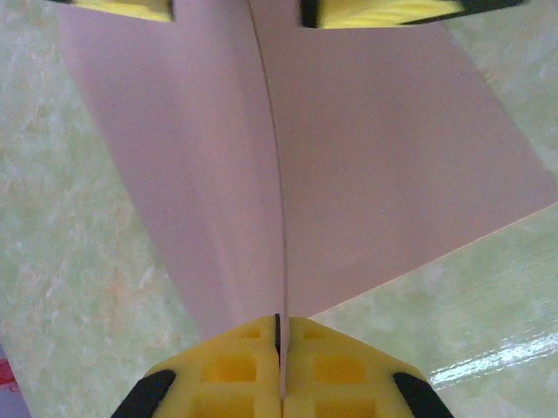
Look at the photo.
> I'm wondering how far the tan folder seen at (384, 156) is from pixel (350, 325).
11.2 cm
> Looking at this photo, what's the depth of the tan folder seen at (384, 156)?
20.4 cm
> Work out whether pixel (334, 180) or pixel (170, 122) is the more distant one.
pixel (170, 122)
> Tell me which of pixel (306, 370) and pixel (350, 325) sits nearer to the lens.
pixel (306, 370)
